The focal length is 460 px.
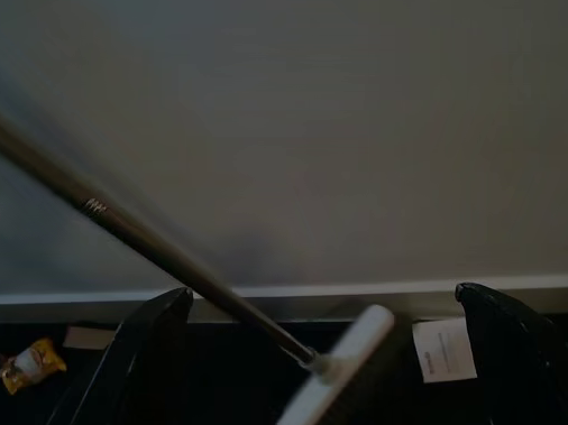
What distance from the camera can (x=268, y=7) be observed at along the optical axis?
371mm

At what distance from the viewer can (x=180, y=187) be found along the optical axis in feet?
1.800

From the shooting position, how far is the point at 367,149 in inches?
18.97

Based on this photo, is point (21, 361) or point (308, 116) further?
point (21, 361)

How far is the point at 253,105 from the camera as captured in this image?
0.448 meters

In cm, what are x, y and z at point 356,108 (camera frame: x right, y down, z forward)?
(7.0, -10.2, 44.3)

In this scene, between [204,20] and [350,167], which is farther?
[350,167]

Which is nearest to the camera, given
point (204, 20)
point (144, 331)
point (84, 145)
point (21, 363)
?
point (144, 331)

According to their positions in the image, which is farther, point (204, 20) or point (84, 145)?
point (84, 145)

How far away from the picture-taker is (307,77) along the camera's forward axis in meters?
0.420

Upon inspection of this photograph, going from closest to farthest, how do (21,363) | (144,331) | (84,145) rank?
(144,331) → (84,145) → (21,363)

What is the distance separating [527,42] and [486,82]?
0.045 meters

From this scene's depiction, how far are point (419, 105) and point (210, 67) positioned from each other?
0.659 feet

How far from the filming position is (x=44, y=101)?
0.459m

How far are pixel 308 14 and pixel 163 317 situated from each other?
1.112 ft

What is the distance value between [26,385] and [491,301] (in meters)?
0.886

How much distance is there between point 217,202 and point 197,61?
0.196m

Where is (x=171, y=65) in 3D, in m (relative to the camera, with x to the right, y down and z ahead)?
(-0.104, -0.135, 0.419)

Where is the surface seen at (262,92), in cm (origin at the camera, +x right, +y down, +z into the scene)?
(-2.1, -11.5, 43.5)

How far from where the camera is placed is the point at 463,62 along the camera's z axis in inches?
15.67

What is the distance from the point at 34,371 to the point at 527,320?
878mm

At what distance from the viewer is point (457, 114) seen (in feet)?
1.447

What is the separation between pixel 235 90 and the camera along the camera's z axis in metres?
0.436
